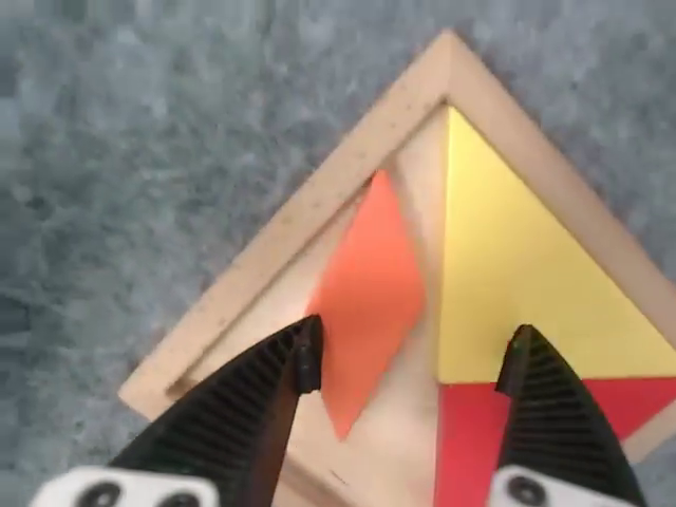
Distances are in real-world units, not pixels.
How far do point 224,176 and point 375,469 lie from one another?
97mm

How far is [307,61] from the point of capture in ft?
0.374

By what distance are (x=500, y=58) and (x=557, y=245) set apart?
0.047m

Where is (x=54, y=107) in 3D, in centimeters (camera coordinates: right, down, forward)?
(-6.9, -3.5, 12.0)

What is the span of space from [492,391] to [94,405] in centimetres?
11.3

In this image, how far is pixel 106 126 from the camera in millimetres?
122

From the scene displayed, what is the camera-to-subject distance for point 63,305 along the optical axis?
0.132 m

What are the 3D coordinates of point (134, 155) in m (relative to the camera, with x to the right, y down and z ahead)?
(-0.051, -0.024, 0.124)

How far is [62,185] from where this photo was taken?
0.125 metres

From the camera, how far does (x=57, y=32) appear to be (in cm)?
11.6

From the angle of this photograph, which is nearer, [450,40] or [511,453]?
[511,453]

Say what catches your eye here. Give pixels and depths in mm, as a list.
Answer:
- square wooden tray (349, 160): 113 mm
- orange parallelogram (364, 296): 125 mm
- yellow triangle (518, 254): 119 mm

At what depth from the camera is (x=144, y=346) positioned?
13.7 centimetres

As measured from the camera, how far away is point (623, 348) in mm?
127

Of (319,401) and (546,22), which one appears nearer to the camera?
(546,22)

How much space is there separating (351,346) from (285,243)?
0.034 meters

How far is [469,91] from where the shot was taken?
0.353 feet

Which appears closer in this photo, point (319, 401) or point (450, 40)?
point (450, 40)
